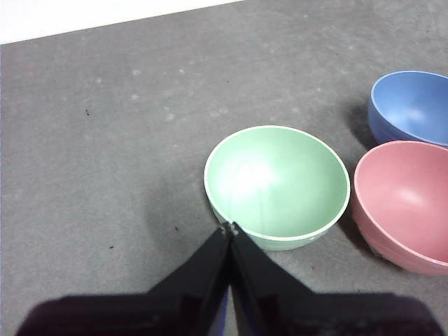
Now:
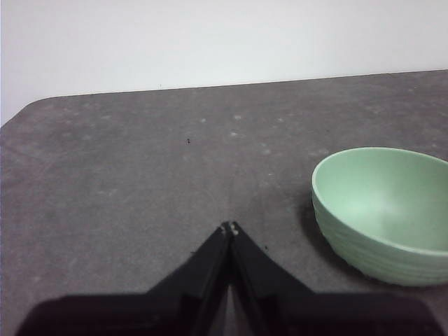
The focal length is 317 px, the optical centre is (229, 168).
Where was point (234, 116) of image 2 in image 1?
[133, 71]
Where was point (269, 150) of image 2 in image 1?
[172, 115]
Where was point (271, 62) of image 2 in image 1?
out of view
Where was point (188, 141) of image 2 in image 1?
[87, 112]
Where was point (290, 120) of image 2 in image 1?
[190, 70]
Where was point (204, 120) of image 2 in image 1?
[100, 79]
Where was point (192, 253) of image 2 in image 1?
[111, 247]
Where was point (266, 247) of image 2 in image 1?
[176, 228]
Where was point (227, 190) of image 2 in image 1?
[135, 171]
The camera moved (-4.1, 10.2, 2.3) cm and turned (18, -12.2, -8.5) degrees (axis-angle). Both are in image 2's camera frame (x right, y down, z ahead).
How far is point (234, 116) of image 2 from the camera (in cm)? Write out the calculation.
Same point in image 1: (133, 71)
Lens distortion: small
Corrected for the turn = (133, 71) rotated by (-18, 12.2, 8.5) degrees = (213, 168)
Shift in y = 168 - 116 = 52 px
Pixels from centre = 168 - 168 = 0 px
Depth = (focal length * move down - pixels from centre * move ahead) / shift = (317 * 10.2 - 0 * 2.3) / 52 = (3233.4 - 0) / 52 = 3233.4 / 52 = 62.2 cm
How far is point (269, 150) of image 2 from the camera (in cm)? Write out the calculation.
Same point in image 1: (172, 115)
Lens distortion: small
Corrected for the turn = (172, 115) rotated by (-18, 12.2, 8.5) degrees = (241, 213)
Shift in y = 213 - 150 = 63 px
Pixels from centre = 213 - 168 = 45 px
Depth = (focal length * move down - pixels from centre * move ahead) / shift = (317 * 10.2 - 45 * 2.3) / 63 = (3233.4 - 103.5) / 63 = 3129.9 / 63 = 49.7 cm
